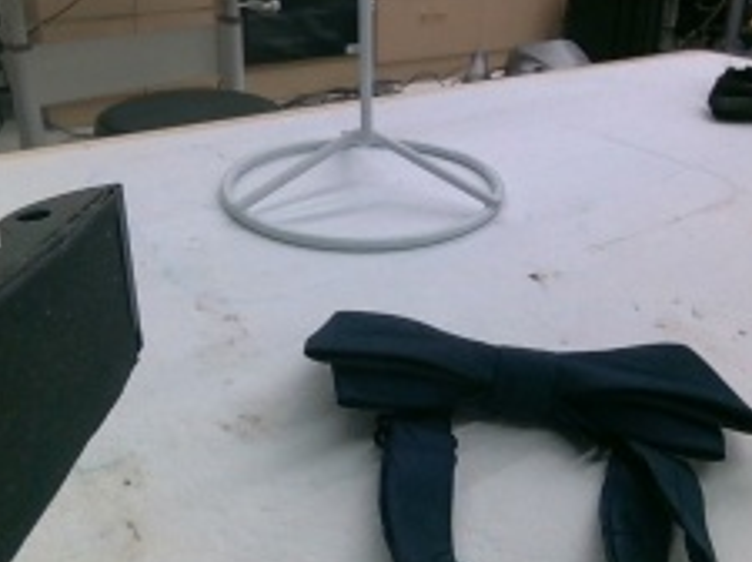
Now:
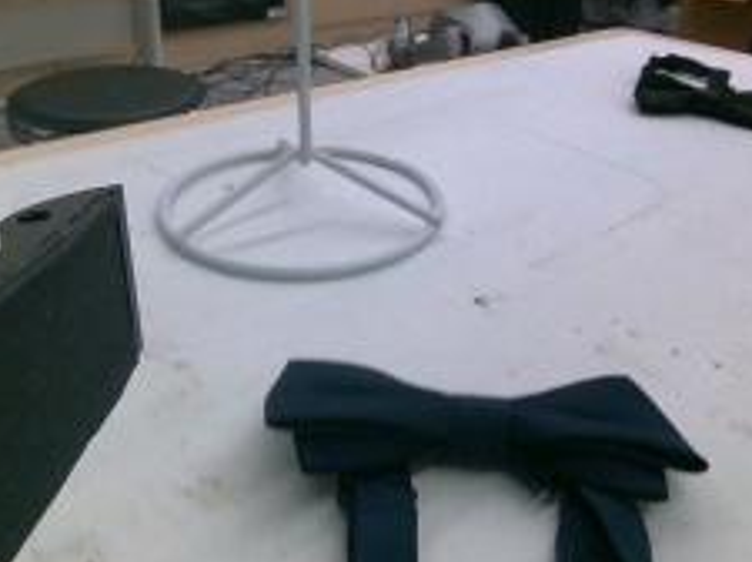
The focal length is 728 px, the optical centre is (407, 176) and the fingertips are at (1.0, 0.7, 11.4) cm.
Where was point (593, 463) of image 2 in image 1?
[644, 419]
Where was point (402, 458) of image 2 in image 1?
[443, 403]
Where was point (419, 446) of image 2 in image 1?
[462, 392]
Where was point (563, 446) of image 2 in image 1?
[612, 399]
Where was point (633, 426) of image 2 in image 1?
[688, 384]
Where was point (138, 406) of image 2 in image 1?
[186, 349]
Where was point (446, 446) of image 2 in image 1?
[489, 394]
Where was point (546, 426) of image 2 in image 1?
[594, 376]
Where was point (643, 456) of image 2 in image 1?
[698, 413]
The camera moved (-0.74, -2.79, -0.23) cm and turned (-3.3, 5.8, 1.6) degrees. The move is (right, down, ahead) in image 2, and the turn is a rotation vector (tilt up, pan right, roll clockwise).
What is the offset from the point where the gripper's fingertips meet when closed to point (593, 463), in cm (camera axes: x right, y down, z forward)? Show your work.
Match in image 1: (644, 419)
Lens distortion: small
With the camera's turn undone = (644, 419) rotated by (3.3, -5.8, -1.6) degrees = (567, 362)
Parallax in y = 362 − 463 = -101 px
Pixels from centre = 362 − 176 = 186 px
Depth = (focal length × move down − pixels from centre × move ahead) ÷ parallax = (728 × (-2.79) − 186 × (-0.23)) ÷ (-101) = (-2031.12 − (-42.78)) ÷ (-101) = -1988.34 ÷ (-101) = 19.7 cm
Right of the camera = (x − centre x) × depth ÷ focal length = (593 − 407) × 19.7 ÷ 728 = 5.0 cm
Down from the camera = (y − centre y) × depth ÷ focal length = (463 − 176) × 19.7 ÷ 728 = 7.8 cm
Offset = (right, down, depth) − fingertips = (5.0, 7.8, 19.7) − (1.0, 0.7, 11.4) = (4.0, 7.1, 8.3) cm
Between the fingers? no
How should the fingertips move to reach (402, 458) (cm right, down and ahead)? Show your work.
Match in image 1: (443, 403)
Lens distortion: small
With the camera's turn undone = (443, 403) rotated by (3.3, -5.8, -1.6) degrees = (375, 358)
Parallax in y = 358 − 458 = -100 px
Pixels from centre = 358 − 176 = 182 px
Depth = (focal length × move down − pixels from centre × move ahead) ÷ parallax = (728 × (-2.79) − 182 × (-0.23)) ÷ (-100) = (-2031.12 − (-41.86)) ÷ (-100) = -1989.26 ÷ (-100) = 19.9 cm
Right of the camera = (x − centre x) × depth ÷ focal length = (402 − 407) × 19.9 ÷ 728 = -0.1 cm
Down from the camera = (y − centre y) × depth ÷ focal length = (458 − 176) × 19.9 ÷ 728 = 7.7 cm
Offset = (right, down, depth) − fingertips = (-0.1, 7.7, 19.9) − (1.0, 0.7, 11.4) = (-1.1, 7.0, 8.5) cm
Between the fingers? no
